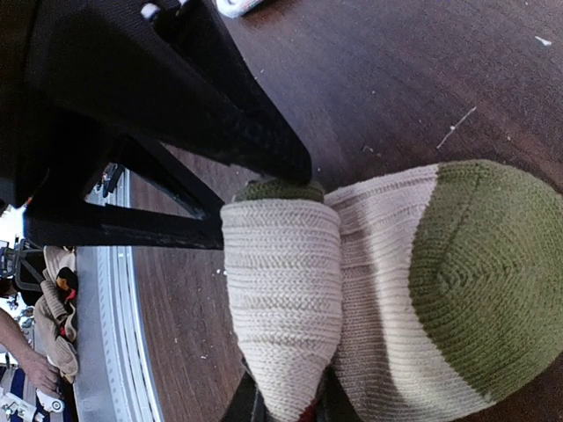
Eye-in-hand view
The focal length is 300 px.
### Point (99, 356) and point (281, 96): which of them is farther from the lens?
point (99, 356)

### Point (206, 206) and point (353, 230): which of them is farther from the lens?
point (206, 206)

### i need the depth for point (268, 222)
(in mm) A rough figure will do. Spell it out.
eighty millimetres

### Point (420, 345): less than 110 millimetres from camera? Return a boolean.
true

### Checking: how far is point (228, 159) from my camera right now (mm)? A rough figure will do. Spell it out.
seventy-two millimetres

